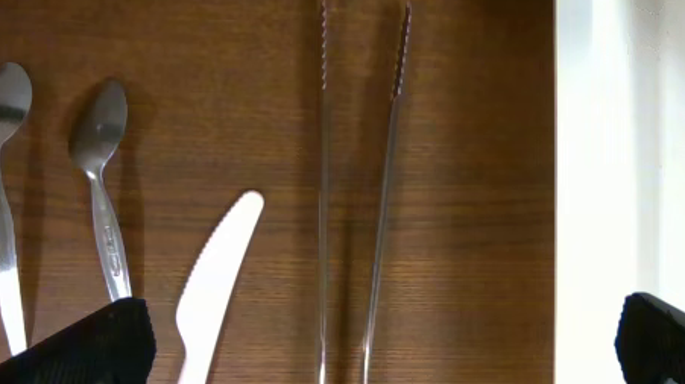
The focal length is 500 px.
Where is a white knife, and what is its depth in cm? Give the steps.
Position in the image: (207, 293)
Edge pixels: (181, 296), (226, 310)
Size in the image = √((226 − 181)² + (310 − 296)²) = 47 px
Real size ≈ 2.2 cm
Distance from the camera = focal length × real size ÷ size in the image = 500 × 2.2 ÷ 47 = 23.4 cm
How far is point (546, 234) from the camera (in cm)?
25.4
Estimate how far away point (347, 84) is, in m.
0.245
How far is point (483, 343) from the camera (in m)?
0.250
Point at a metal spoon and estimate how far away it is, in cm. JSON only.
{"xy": [99, 131], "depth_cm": 23.3}
